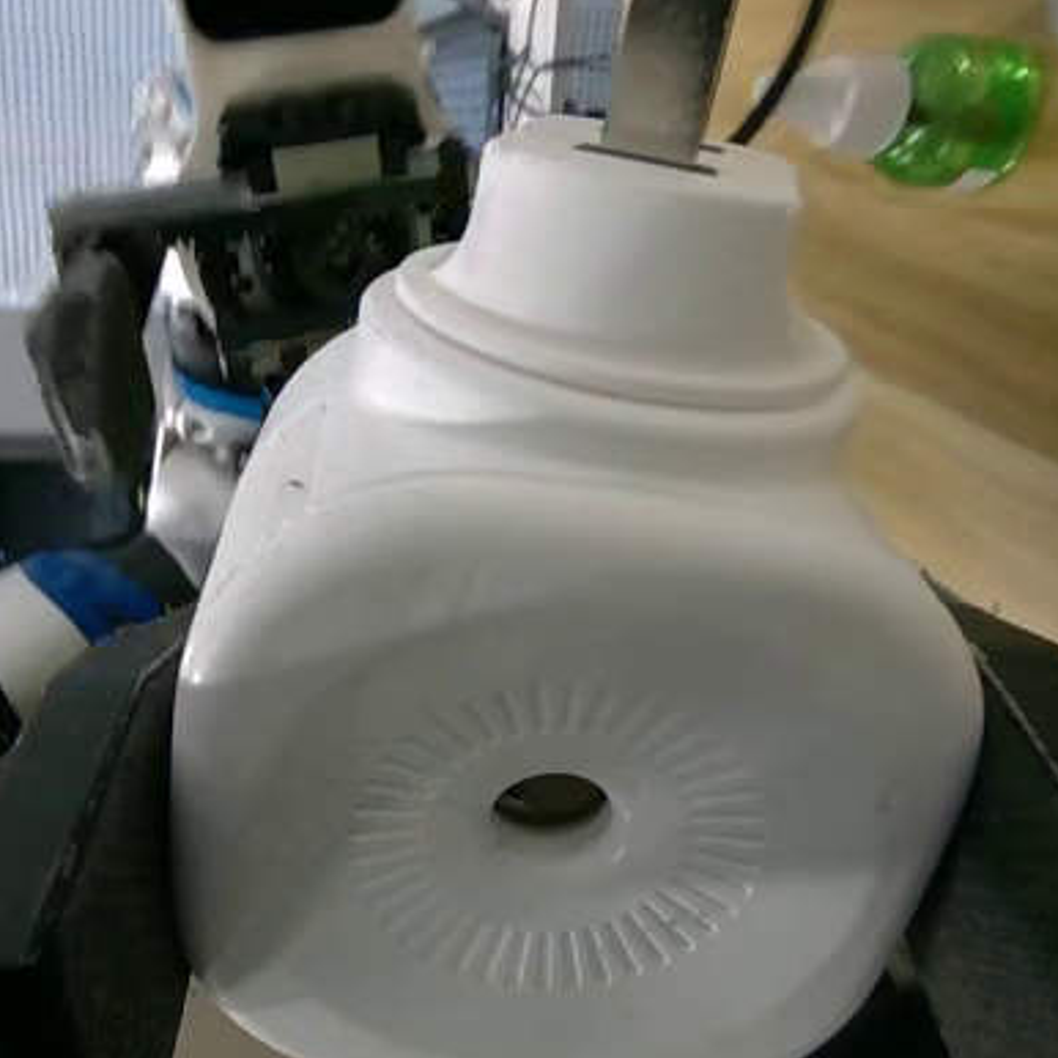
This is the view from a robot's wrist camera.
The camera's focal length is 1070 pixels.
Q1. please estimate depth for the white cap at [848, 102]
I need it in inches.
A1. 12.4 in

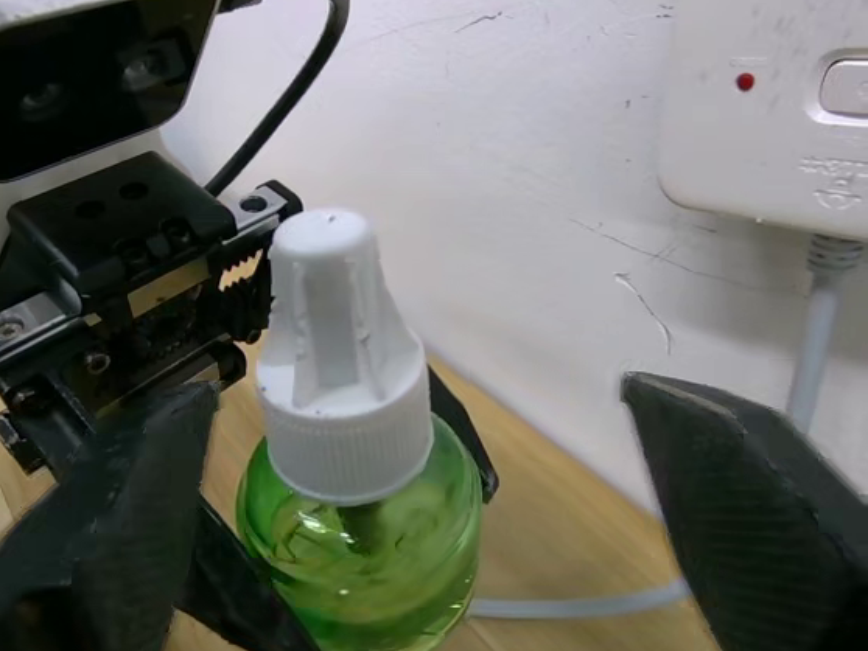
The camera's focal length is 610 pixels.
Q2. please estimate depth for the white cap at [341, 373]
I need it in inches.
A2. 3.4 in

